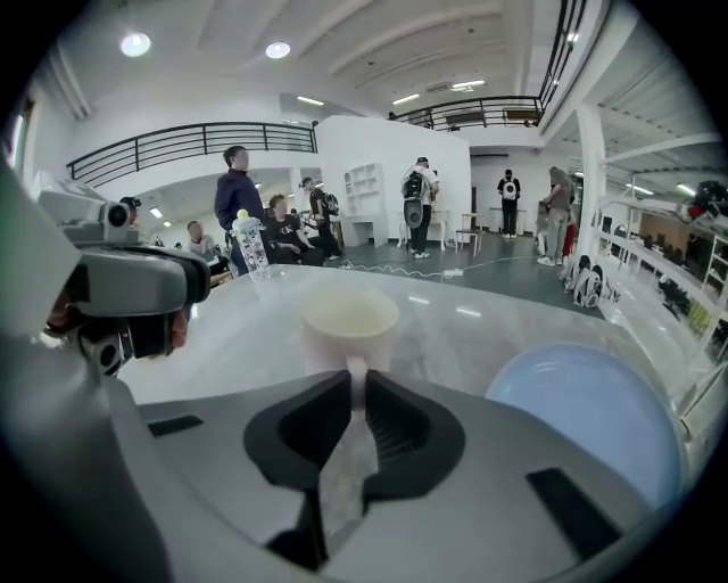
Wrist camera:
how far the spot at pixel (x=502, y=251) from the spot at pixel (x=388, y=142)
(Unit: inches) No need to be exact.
~129 in
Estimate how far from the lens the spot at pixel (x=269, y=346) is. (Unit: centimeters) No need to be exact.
I'd say 25 cm.
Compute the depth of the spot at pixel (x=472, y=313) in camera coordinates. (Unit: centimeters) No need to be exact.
26 cm from the camera.
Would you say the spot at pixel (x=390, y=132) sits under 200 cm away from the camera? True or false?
False.
